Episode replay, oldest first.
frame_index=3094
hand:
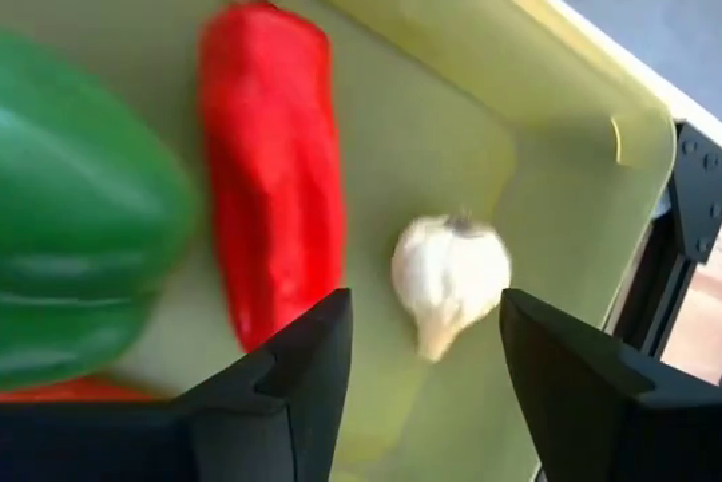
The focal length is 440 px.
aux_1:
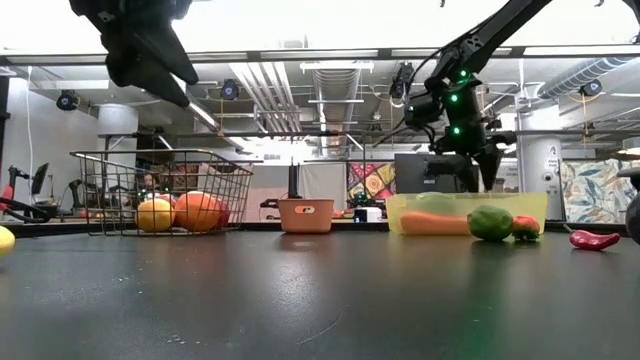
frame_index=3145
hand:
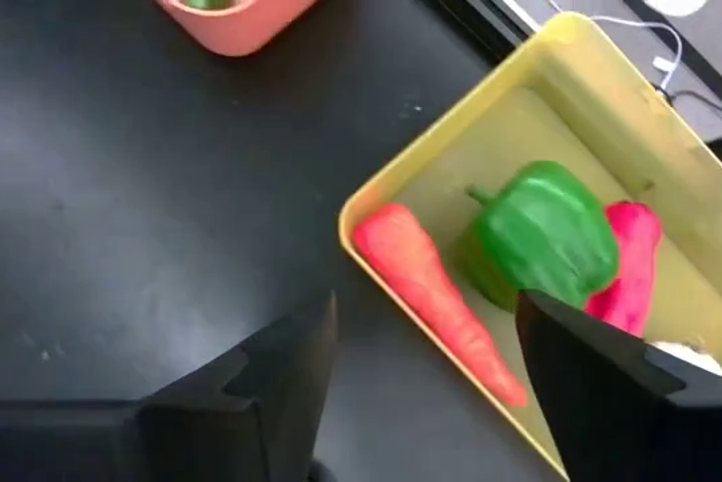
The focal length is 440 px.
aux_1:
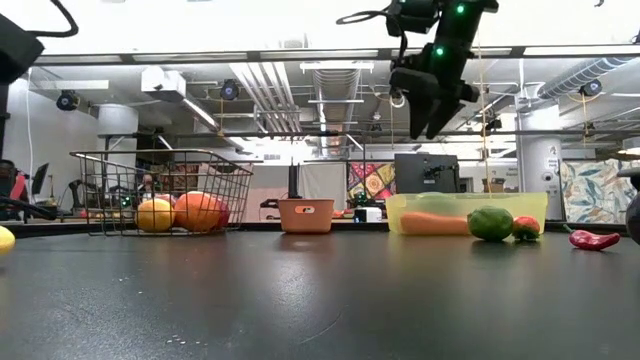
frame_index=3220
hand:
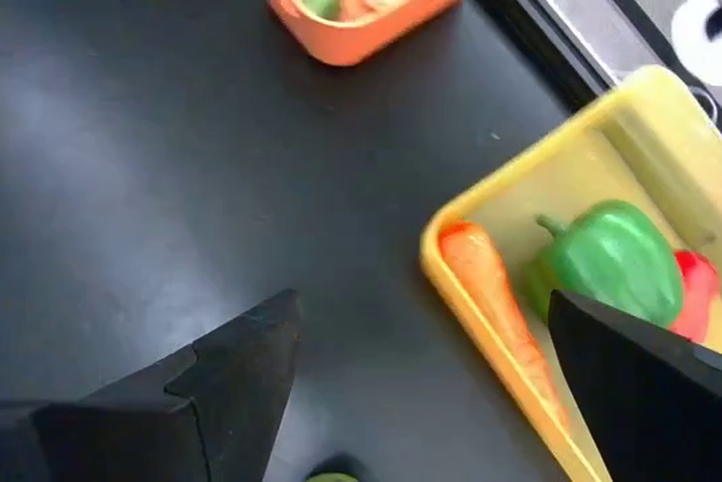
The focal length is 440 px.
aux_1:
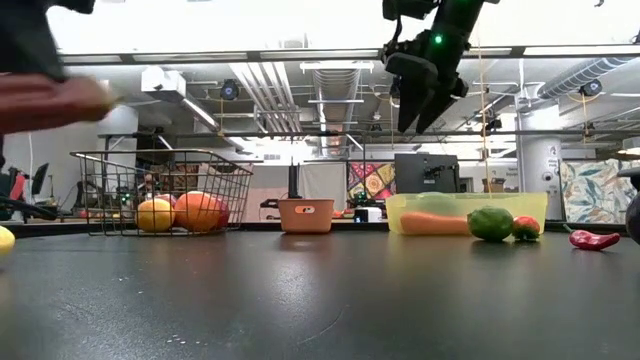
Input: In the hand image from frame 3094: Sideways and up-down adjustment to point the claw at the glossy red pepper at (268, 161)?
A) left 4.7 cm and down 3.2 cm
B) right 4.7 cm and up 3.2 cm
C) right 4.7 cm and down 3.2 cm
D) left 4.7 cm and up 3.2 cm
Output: D) left 4.7 cm and up 3.2 cm
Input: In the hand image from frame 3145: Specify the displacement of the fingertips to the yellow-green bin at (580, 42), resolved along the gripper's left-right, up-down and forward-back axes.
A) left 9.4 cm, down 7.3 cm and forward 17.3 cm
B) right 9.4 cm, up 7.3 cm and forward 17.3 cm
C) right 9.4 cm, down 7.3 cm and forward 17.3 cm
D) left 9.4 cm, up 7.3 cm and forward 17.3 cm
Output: B) right 9.4 cm, up 7.3 cm and forward 17.3 cm
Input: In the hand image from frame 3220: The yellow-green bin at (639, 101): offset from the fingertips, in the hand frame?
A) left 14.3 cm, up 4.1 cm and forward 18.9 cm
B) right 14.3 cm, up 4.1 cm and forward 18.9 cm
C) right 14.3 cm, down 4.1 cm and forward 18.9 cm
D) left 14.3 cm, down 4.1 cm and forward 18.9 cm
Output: B) right 14.3 cm, up 4.1 cm and forward 18.9 cm
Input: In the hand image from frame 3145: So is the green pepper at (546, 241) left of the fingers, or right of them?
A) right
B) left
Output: A) right
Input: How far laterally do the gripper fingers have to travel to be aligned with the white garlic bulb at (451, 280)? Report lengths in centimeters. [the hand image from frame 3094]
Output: right 1.1 cm
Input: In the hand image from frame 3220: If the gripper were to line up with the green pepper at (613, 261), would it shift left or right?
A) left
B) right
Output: B) right
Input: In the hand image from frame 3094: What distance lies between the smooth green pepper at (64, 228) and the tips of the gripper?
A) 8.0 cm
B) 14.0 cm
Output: A) 8.0 cm
